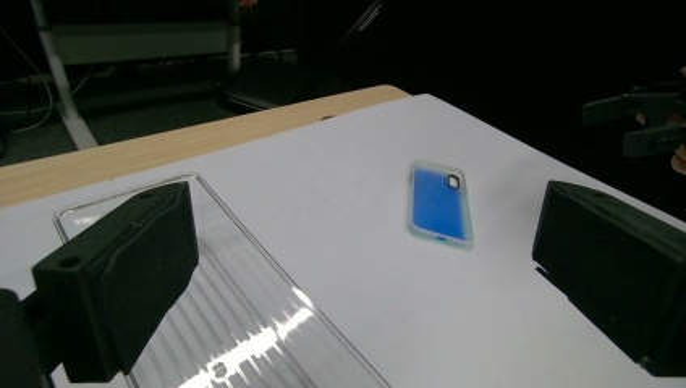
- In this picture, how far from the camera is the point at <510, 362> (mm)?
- 290 millimetres.
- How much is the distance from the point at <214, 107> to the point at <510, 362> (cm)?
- 176.7 centimetres.
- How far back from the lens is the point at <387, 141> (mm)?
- 542 millimetres.
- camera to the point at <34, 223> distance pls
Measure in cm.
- 30.7 centimetres.
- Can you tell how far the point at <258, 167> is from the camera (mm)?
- 431 millimetres.
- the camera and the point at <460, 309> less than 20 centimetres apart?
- No.
